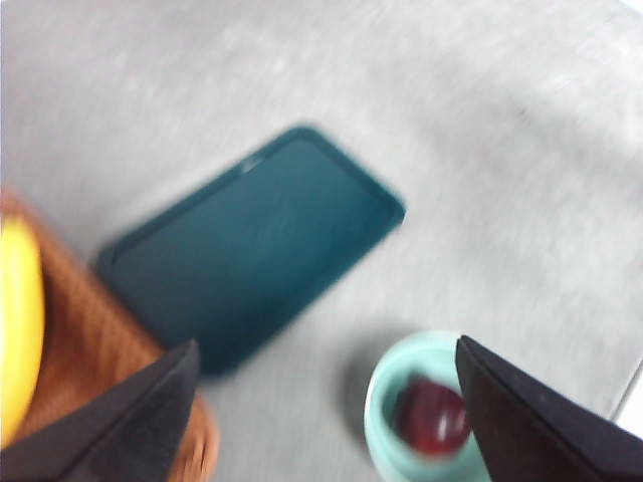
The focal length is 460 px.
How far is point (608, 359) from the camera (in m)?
0.431
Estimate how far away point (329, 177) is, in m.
0.479
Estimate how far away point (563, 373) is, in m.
0.418
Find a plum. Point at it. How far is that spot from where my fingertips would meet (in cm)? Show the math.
Where the fingertips would meet: pixel (332, 351), depth ≈ 12.3 cm
Plum: pixel (434, 416), depth ≈ 33.6 cm
Forward = object depth - fingertip depth = 33.6 - 12.3 = 21.3 cm
Right of the fingertips ≈ 7.6 cm
Down from the fingertips ≈ 9.9 cm
Total distance = sqrt(forward^2 + right^2 + down^2) = sqrt(21.3^2 + 7.6^2 + 9.9^2) = 24.7 cm
